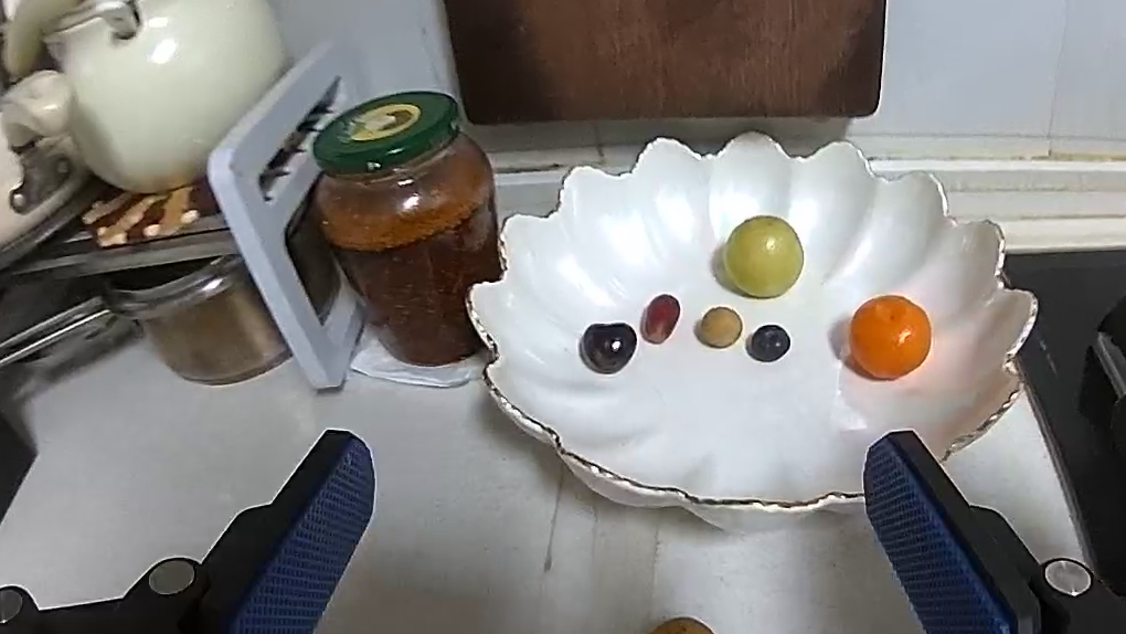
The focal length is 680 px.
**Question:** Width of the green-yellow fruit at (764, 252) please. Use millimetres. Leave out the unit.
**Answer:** 47

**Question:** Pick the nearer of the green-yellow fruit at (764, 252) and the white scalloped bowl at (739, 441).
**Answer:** white scalloped bowl

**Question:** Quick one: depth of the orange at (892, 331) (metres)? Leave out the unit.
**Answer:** 0.326

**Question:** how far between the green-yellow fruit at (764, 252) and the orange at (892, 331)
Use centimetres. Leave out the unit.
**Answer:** 9.2

